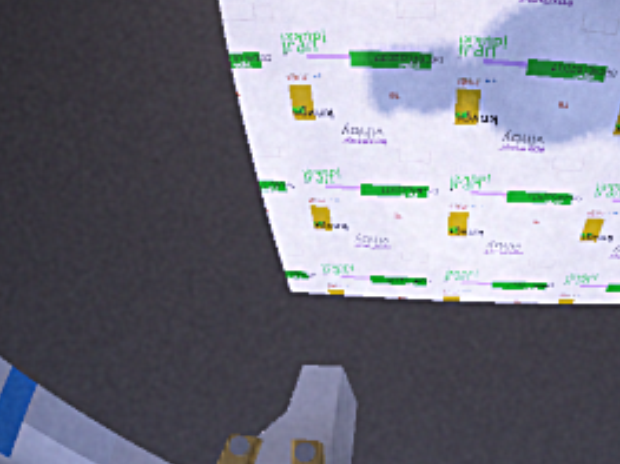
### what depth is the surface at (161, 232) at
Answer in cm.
about 30.4 centimeters

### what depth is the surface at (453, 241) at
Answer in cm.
about 25.7 centimeters

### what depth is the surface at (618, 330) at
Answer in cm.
about 28.9 centimeters

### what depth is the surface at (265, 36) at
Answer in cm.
about 19.5 centimeters

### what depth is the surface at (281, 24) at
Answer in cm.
about 19.0 centimeters

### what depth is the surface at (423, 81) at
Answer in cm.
about 19.4 centimeters

